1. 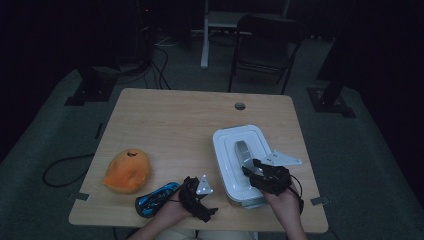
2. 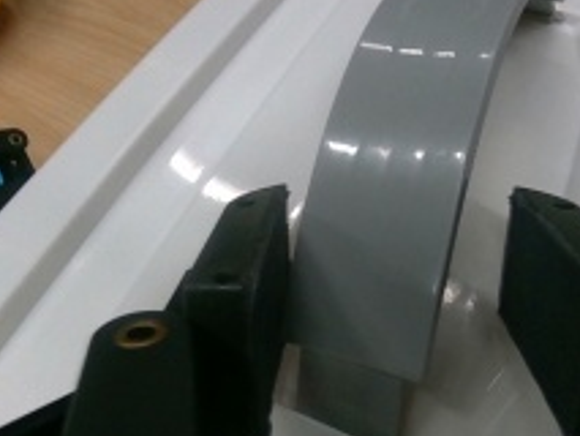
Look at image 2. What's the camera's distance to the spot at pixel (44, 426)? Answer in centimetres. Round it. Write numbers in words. Seven centimetres.
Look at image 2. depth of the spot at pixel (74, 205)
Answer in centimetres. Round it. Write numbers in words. Seventeen centimetres.
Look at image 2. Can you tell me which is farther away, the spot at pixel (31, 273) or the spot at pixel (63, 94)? The spot at pixel (63, 94).
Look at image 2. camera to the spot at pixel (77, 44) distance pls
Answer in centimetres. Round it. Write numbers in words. Thirty-eight centimetres.
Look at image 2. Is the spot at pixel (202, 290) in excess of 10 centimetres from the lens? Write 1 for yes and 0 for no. 0
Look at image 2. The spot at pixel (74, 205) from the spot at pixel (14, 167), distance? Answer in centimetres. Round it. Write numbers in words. Nine centimetres.
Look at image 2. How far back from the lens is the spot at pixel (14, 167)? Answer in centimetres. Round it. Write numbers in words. Twenty-four centimetres.
